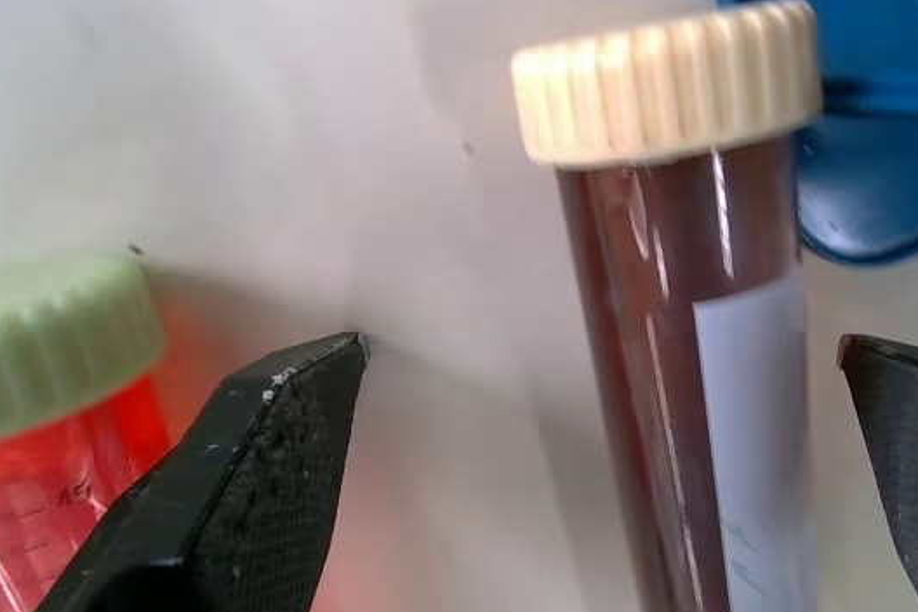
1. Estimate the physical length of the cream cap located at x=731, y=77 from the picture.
3.3 centimetres.
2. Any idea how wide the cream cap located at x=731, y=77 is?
1.3 centimetres.
